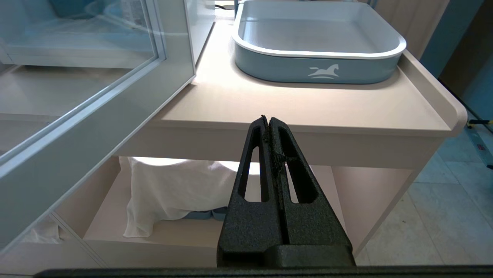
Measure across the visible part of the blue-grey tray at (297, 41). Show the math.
Real span ~ 32.6 cm
Edges: (234, 40), (405, 44)
Span in pixels = sqrt((405 - 234)**2 + (44 - 40)**2) = 171 px
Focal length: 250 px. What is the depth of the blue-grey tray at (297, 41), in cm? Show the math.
Depth = focal length * real span / span in pixels = 250 * 32.6 / 171 = 47.7 cm
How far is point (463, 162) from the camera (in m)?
1.497
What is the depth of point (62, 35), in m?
0.490
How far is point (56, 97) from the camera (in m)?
0.426
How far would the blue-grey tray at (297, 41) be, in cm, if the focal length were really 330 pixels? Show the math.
Depth = focal length * real span / span in pixels = 330 * 32.6 / 171 = 62.9 cm
